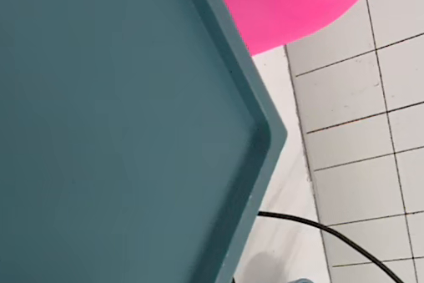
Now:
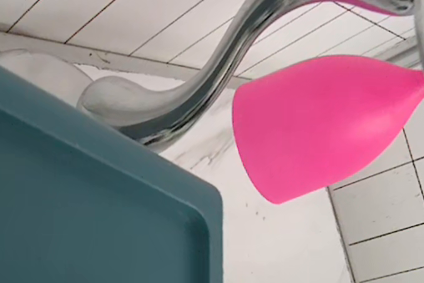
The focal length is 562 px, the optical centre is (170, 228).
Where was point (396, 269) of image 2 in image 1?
[350, 158]
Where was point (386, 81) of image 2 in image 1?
out of view
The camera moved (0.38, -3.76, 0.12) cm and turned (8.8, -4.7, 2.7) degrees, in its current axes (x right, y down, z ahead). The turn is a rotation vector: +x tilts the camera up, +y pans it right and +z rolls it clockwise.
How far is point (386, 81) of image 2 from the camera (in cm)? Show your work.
Same point in image 1: out of view, so can't triangulate
Depth ≈ 34.4 cm
